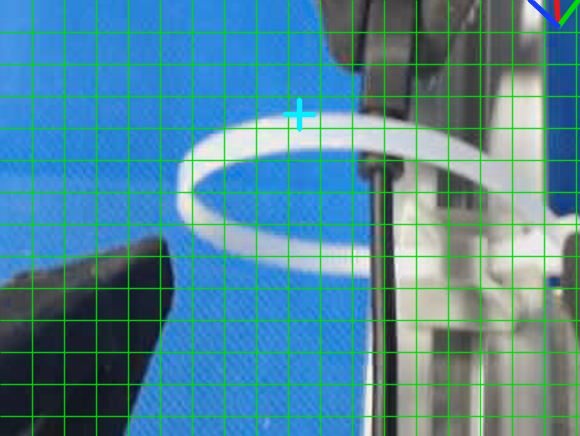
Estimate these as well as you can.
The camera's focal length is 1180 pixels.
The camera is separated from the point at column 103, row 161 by 23.3 centimetres.
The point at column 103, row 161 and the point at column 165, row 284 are 8.3 centimetres apart.
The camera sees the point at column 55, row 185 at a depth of 23.2 centimetres.
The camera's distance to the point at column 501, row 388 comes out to 18.0 centimetres.
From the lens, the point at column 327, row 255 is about 18.1 centimetres away.
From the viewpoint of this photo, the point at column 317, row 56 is 23.9 centimetres away.
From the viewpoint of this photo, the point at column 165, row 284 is 15.5 centimetres away.
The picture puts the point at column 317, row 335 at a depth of 21.5 centimetres.
